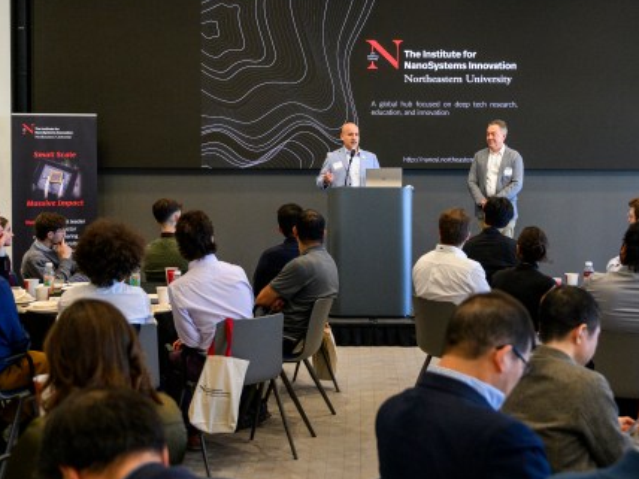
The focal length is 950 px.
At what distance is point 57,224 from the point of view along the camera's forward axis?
6395mm

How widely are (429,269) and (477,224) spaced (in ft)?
13.0

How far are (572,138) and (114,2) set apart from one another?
15.0ft

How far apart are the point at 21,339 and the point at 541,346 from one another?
2.90 m

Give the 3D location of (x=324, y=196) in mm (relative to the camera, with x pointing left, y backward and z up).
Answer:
(-53, -9161, 421)

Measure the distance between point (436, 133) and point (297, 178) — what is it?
1409 millimetres

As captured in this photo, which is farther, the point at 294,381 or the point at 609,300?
the point at 294,381

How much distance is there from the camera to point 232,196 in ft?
30.2

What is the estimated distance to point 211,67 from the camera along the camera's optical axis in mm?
9028

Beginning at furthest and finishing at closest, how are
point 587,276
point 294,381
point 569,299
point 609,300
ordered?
point 294,381, point 587,276, point 609,300, point 569,299

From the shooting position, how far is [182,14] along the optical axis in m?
9.06

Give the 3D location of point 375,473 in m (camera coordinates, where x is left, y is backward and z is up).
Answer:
(-0.28, -4.73, -1.16)

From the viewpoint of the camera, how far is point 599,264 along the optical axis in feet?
29.9

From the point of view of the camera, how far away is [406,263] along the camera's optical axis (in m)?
7.42

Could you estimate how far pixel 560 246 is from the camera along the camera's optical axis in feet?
29.9

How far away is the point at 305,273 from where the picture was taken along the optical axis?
5.37m

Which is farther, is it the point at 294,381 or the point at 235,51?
the point at 235,51

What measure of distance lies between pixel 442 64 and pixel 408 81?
0.36m

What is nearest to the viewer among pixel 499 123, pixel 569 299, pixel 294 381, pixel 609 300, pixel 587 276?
pixel 569 299

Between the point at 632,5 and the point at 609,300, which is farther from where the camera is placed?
the point at 632,5

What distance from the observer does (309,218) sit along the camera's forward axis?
559 cm

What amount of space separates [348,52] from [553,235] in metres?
2.65

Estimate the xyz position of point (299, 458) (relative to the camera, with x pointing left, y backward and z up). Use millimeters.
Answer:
(103, -4994, -1148)
